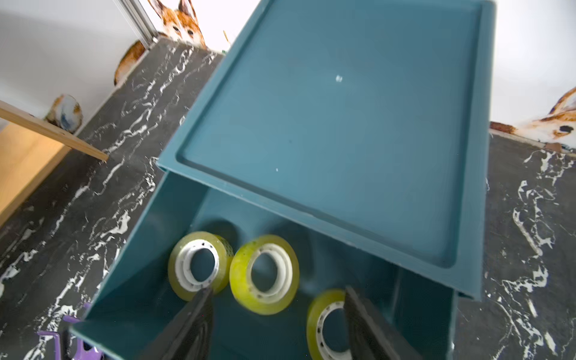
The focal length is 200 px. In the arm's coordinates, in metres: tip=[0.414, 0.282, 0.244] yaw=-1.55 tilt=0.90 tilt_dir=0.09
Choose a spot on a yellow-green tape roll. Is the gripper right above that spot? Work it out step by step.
Yellow-green tape roll: pixel (267, 303)
Going straight down, the gripper lands at: (286, 292)
Gap right in the picture ≈ -0.013 m
Gap up in the picture ≈ -0.006 m
Picture right, in the arm's axes = (cos(yaw), sin(yaw)) = (cos(-1.55), sin(-1.55)) = (0.021, -1.000)
Picture up, in the arm's axes = (-sin(yaw), cos(yaw)) = (1.000, 0.021)
Move = gap right · picture right + gap up · picture up = -0.013 · (0.021, -1.000) + (-0.006) · (1.000, 0.021) = (-0.006, 0.013) m
Goal = tip + move = (0.414, 0.282) + (-0.006, 0.013) = (0.408, 0.295) m
Length of the move = √((-0.006)² + 0.013²) = 0.014 m
Lined up (within 0.02 m)? 0.014 < 0.02, so yes
